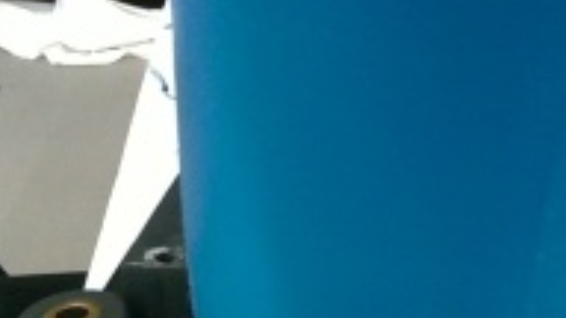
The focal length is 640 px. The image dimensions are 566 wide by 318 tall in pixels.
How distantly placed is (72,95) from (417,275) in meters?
1.743

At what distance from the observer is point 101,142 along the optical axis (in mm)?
1528

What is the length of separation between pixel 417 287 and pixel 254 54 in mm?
22

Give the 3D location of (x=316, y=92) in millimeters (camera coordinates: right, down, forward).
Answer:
(3, -5, 47)

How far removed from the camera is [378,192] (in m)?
0.048

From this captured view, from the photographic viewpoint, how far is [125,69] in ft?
5.880

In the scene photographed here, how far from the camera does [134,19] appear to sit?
184.2 cm

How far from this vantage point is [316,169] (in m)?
0.050

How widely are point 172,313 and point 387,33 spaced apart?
0.053m

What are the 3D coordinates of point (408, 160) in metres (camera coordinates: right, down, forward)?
(0.009, 0.000, 0.047)

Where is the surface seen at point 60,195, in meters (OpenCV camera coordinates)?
(-0.465, 0.078, 1.383)

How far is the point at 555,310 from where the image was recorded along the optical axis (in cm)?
5.0

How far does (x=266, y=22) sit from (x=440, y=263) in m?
0.023

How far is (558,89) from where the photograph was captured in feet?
0.140

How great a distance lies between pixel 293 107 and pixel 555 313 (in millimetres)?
27

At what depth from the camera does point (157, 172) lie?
0.311 metres

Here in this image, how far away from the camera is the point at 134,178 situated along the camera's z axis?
30.8cm
